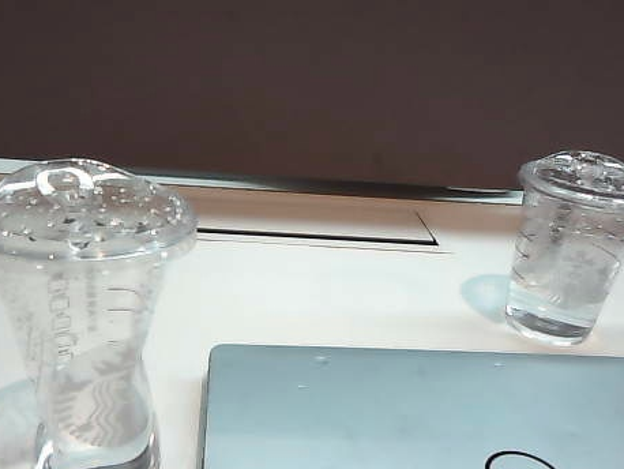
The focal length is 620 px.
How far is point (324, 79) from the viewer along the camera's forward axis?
0.694 metres

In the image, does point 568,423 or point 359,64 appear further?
point 359,64

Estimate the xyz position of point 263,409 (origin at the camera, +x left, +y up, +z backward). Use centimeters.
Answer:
(2.7, -9.9, -34.4)

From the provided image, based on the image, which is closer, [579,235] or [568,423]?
[568,423]

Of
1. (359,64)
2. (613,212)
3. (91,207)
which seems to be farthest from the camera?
(359,64)

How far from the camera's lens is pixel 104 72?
0.669m

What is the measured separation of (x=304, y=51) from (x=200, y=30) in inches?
4.40

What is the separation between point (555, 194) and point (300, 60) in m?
0.341

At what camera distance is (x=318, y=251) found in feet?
1.970

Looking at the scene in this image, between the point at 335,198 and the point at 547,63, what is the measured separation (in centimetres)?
27.2

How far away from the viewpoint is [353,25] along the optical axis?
2.198 feet

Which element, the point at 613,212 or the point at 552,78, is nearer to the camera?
the point at 613,212

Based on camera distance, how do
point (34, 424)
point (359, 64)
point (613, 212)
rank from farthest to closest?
point (359, 64) > point (613, 212) > point (34, 424)

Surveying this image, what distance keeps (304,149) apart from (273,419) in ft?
1.451

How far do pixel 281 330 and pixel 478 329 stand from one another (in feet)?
0.518

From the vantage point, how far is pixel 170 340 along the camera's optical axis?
432 millimetres

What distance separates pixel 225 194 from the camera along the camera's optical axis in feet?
2.375

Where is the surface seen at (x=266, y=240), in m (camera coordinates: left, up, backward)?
(0.045, -0.006, -0.613)

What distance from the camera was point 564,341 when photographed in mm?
485

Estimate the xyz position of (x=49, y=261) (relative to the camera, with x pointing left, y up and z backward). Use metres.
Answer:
(0.093, -0.009, -0.215)

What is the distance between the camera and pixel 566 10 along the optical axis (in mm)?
682

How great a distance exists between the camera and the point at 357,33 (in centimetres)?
67.4

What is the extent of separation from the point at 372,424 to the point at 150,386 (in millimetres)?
142
